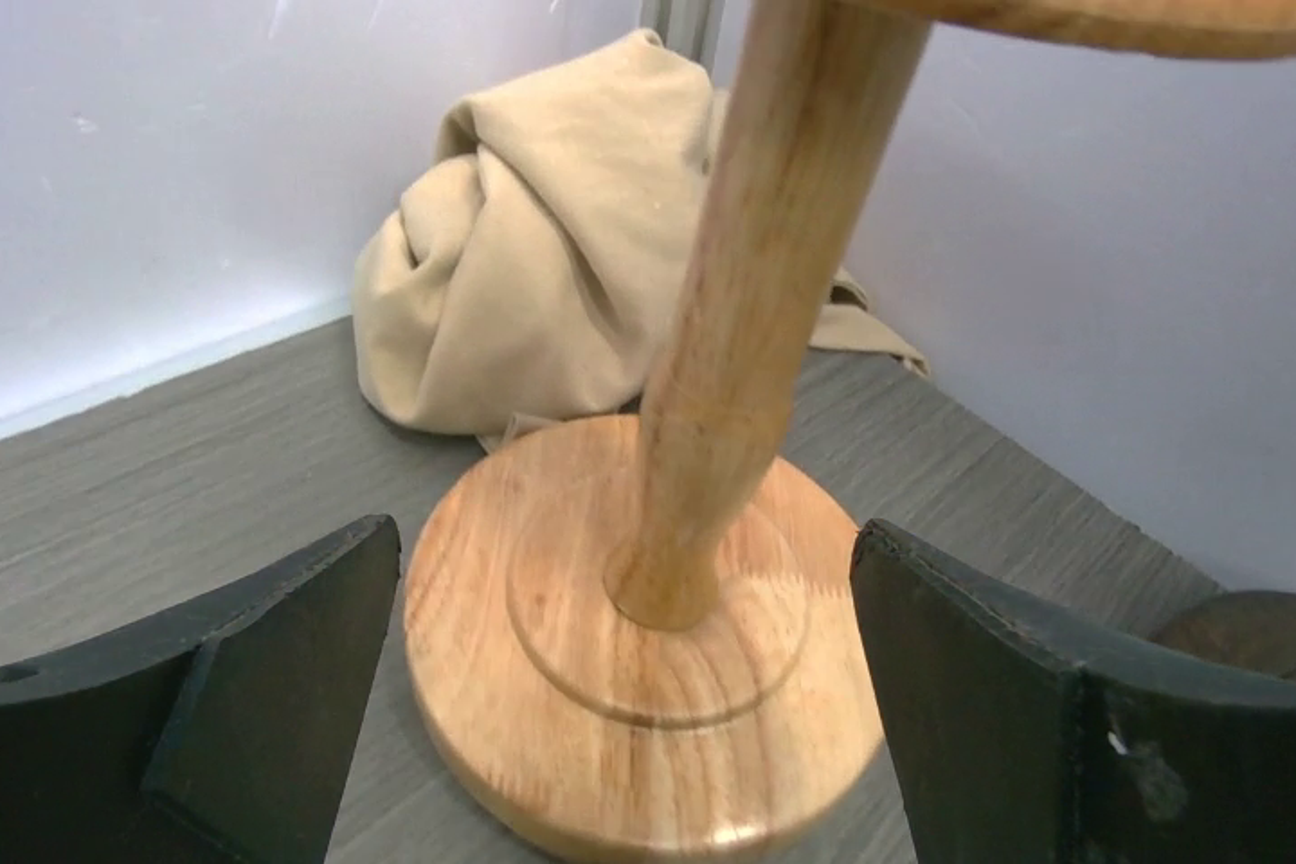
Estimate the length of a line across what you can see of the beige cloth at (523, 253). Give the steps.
Physical size ≈ 15.2 cm
Edge pixels: (479, 436), (571, 62)
Size in the image = √((571 − 479)² + (436 − 62)²) = 385 px
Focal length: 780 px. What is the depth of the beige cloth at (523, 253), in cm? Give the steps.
Depth = focal length × physical size ÷ size in the image = 780 × 15.2 ÷ 385 = 30.8 cm
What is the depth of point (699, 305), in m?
0.151
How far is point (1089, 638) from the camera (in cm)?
8.7
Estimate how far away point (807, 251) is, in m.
0.133
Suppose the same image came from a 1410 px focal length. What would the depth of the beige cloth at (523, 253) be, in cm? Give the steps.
Depth = focal length × physical size ÷ size in the image = 1410 × 15.2 ÷ 385 = 55.7 cm
